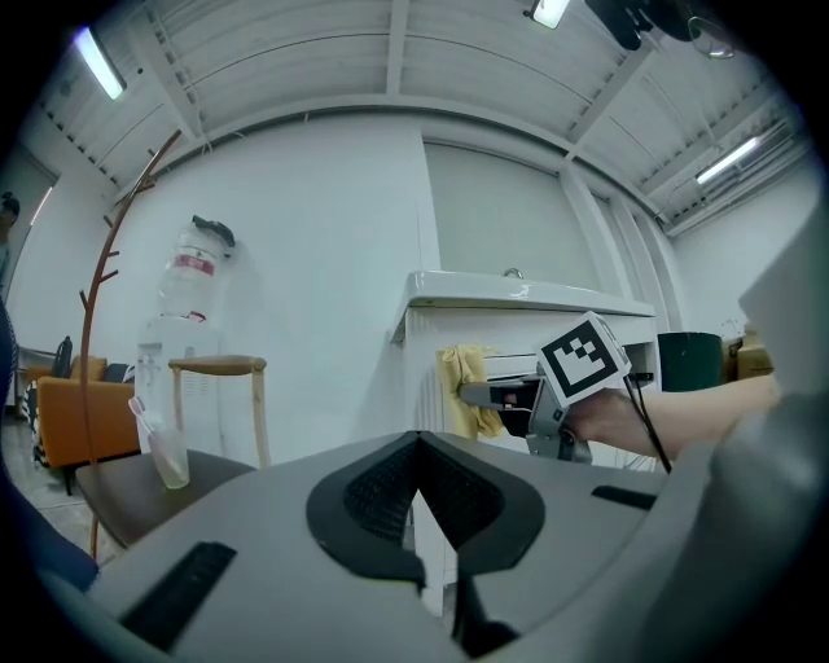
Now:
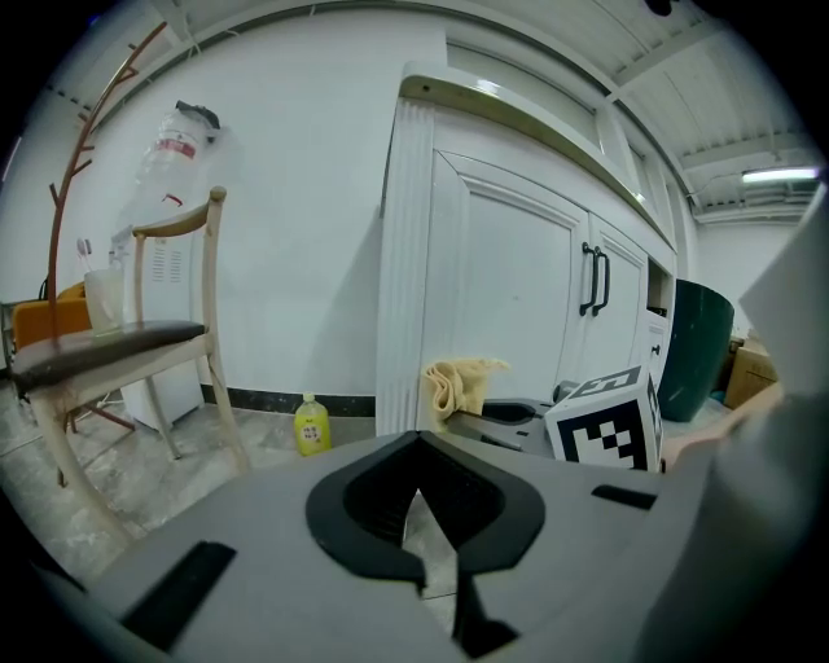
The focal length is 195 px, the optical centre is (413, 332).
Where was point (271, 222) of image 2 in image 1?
[294, 347]
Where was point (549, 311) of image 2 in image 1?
hidden
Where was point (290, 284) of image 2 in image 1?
[316, 404]
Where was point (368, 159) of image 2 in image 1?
[374, 287]
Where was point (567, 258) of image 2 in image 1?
hidden
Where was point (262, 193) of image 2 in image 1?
[283, 319]
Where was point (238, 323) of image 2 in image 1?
[269, 436]
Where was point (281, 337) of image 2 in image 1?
[311, 450]
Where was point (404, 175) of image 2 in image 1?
[423, 389]
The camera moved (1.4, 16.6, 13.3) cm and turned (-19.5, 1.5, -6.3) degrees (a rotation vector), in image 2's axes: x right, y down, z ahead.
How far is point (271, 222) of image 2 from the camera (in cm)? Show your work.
Same point in image 1: (294, 347)
Lens distortion: too large to triangulate
Depth by eye: about 57.2 cm
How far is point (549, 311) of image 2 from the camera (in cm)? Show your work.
Same point in image 1: hidden, so can't triangulate
Depth by eye: about 25.7 cm
